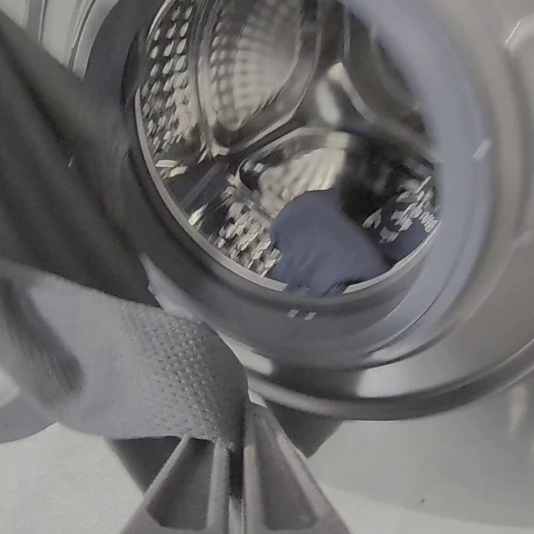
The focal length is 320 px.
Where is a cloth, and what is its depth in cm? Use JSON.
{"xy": [329, 255], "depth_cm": 30.2}
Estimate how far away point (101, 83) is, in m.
0.253
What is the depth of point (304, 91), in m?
0.429
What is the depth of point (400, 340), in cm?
19.4
